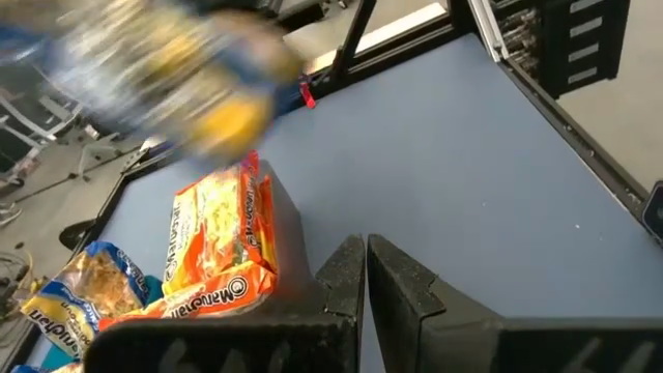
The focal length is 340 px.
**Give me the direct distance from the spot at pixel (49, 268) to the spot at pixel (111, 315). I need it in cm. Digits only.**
285.8

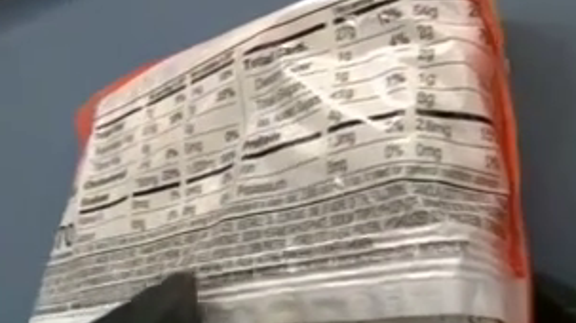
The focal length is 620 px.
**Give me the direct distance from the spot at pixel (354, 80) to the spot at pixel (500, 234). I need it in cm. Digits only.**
3.4

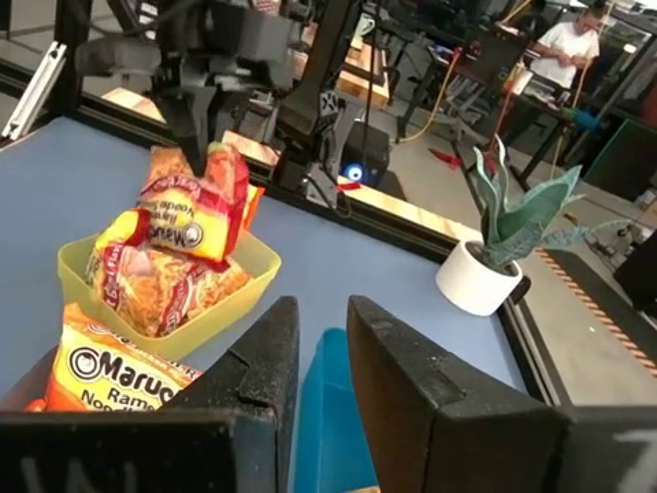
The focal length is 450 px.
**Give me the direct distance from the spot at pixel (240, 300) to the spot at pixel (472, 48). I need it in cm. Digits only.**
381.0

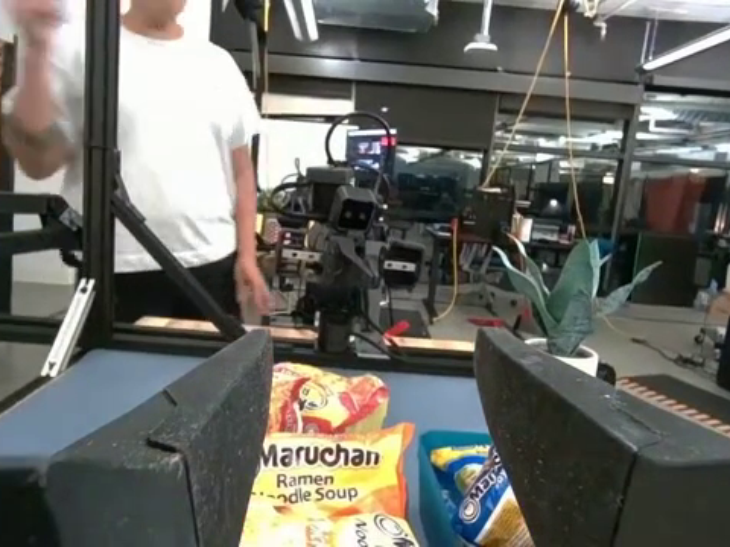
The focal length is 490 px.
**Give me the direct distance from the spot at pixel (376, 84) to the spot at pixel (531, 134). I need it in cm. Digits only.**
136.9

